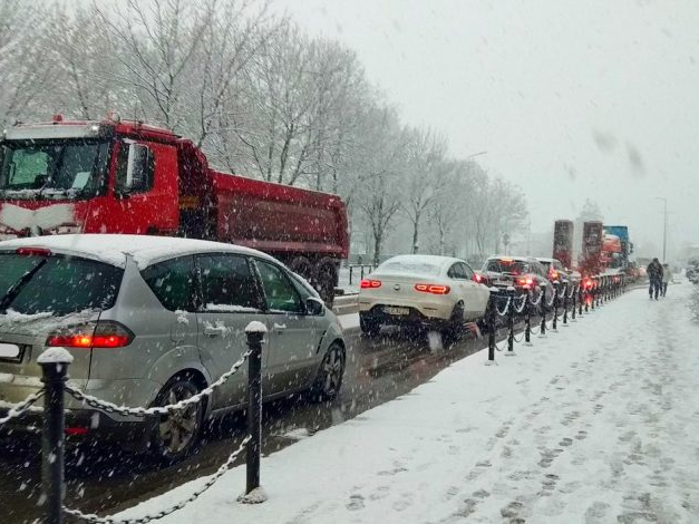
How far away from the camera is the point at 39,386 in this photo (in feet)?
14.3

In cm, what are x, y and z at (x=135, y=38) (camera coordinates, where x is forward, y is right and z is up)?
(2361, -732, 764)

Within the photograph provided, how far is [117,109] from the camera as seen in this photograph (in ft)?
90.3

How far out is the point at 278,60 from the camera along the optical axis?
30858 mm

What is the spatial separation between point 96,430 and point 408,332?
975cm

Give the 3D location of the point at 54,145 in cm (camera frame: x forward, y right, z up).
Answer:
(1000, -427, 168)

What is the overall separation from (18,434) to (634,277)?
2314 inches

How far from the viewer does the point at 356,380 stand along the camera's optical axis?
855cm

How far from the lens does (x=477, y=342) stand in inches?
501

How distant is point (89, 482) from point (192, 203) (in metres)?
6.70

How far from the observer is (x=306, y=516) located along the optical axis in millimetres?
3965

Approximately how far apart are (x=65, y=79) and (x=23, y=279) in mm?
23153

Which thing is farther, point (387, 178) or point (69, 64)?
point (387, 178)

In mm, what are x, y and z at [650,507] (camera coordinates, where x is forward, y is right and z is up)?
(4261, 1869, -1526)

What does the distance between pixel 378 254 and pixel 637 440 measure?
37.0 m

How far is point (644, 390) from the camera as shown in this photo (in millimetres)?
8063

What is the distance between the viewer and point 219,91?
24198 mm

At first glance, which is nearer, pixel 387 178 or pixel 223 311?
pixel 223 311

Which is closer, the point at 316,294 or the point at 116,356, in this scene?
the point at 116,356

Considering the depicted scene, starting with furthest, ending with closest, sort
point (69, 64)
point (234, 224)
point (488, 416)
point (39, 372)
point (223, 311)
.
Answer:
point (69, 64) > point (234, 224) > point (488, 416) > point (223, 311) > point (39, 372)

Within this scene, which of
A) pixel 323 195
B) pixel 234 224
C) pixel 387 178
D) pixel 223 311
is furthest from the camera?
pixel 387 178

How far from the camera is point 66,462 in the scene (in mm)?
4834

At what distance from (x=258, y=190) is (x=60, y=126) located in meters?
3.35
